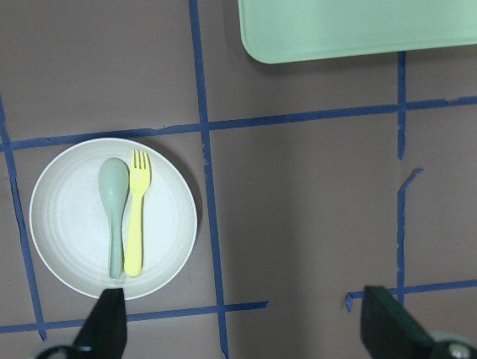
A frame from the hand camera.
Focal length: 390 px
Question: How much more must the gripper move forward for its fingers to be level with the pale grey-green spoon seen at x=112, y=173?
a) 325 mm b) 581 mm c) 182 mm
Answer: a

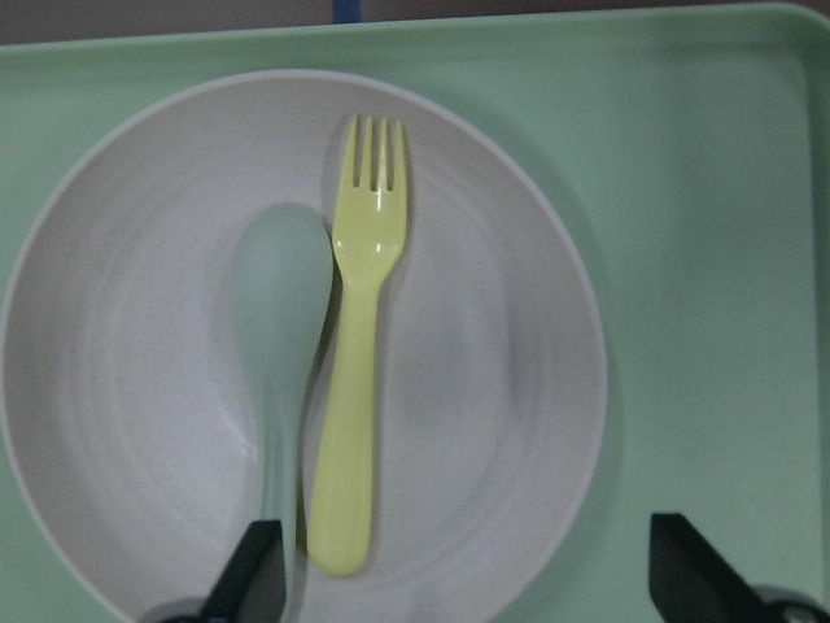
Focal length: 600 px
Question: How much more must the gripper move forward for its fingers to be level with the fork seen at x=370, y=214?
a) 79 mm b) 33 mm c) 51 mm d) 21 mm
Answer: c

